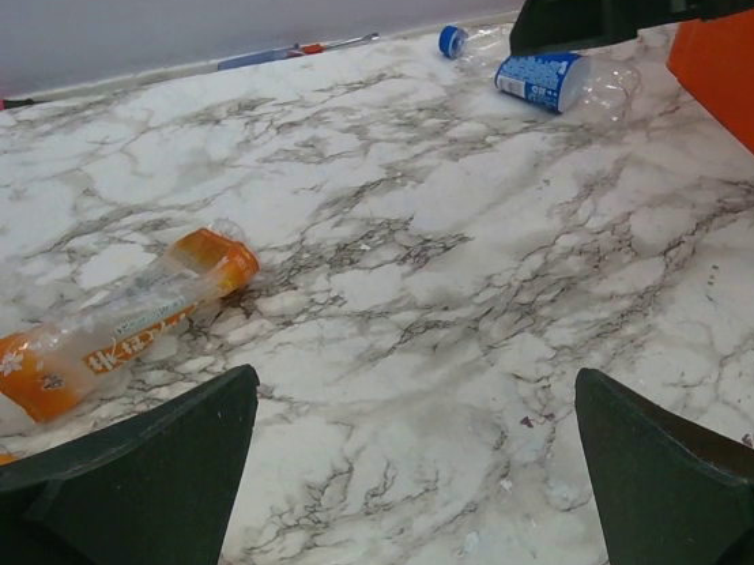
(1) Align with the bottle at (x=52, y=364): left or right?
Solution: left
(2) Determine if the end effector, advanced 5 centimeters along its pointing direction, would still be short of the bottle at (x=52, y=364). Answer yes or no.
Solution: yes
